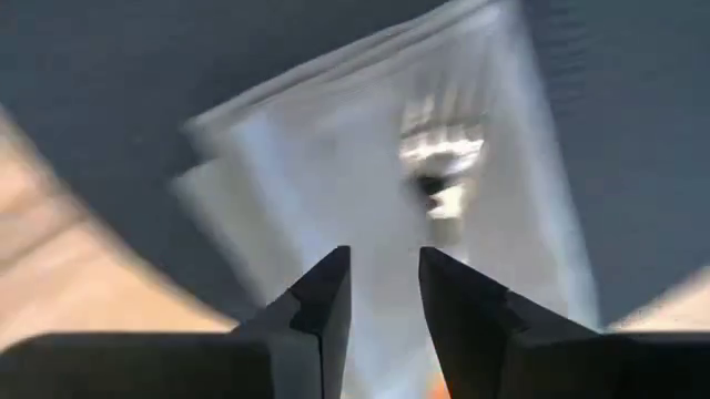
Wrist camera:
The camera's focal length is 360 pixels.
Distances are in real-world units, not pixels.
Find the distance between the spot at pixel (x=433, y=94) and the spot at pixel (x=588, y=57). The vector from the spot at pixel (x=433, y=94) to the spot at pixel (x=588, y=57) has a length of 7.0 centimeters.
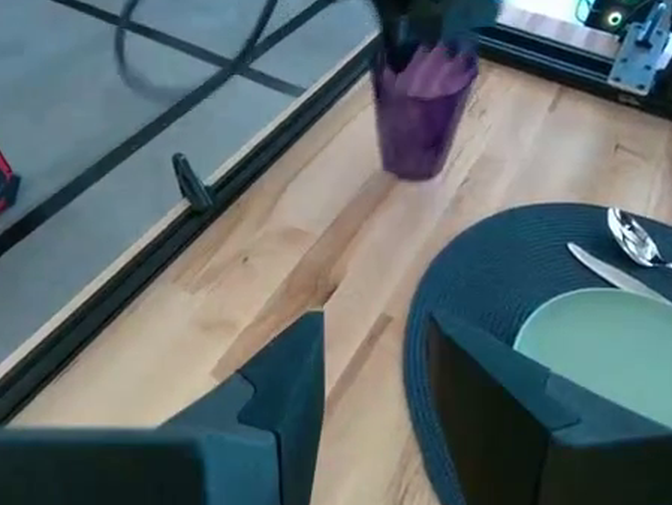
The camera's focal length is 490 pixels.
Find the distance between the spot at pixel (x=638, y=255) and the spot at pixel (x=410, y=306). The vector from the spot at pixel (x=638, y=255) to the spot at pixel (x=410, y=306) has a length of 22.7 centimeters.
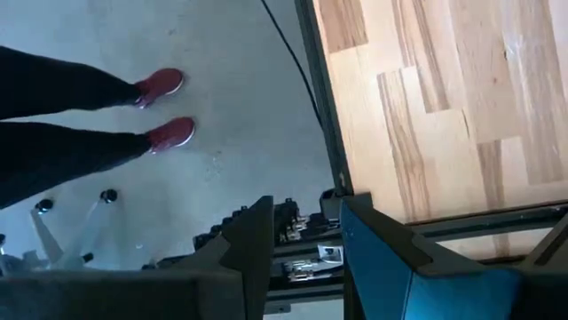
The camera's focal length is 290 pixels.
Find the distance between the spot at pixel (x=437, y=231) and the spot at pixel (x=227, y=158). The vector from the spot at pixel (x=437, y=231) to the spot at pixel (x=227, y=158) has a length of 97.5 centimeters.
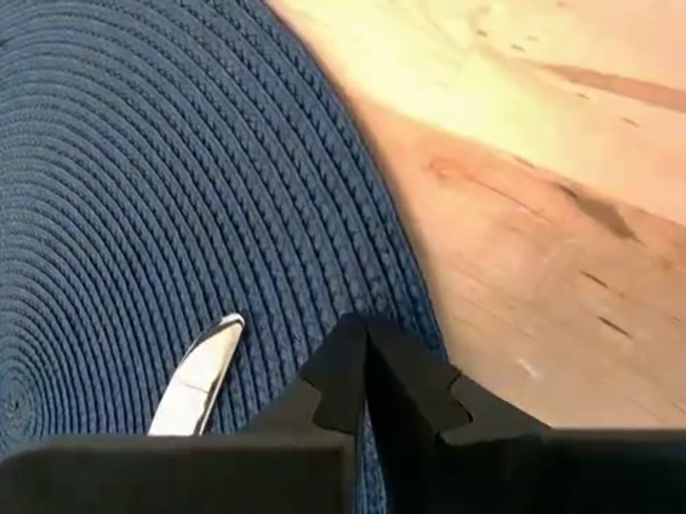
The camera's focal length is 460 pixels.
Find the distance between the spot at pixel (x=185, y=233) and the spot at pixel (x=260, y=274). The vector from the spot at pixel (x=185, y=233) to the spot at pixel (x=260, y=274) has a length of 2.7 centimeters.
